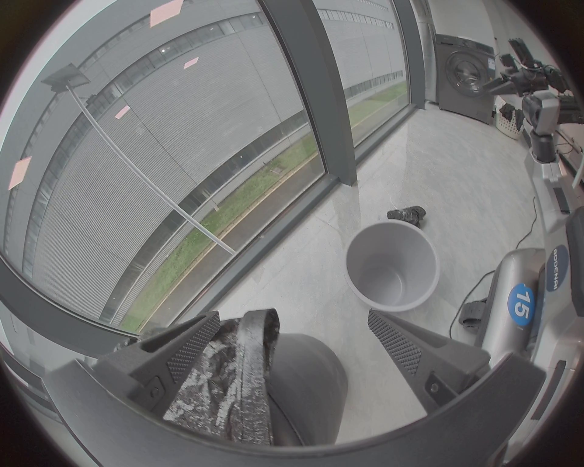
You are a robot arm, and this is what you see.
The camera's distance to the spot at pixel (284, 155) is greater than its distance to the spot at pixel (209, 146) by 20.5 cm.
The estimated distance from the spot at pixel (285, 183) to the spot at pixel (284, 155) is 13.2 cm.
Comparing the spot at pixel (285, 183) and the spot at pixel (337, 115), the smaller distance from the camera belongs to the spot at pixel (337, 115).
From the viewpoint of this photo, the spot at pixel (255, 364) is 10.6 cm away.
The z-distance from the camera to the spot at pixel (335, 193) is 82.2 cm.
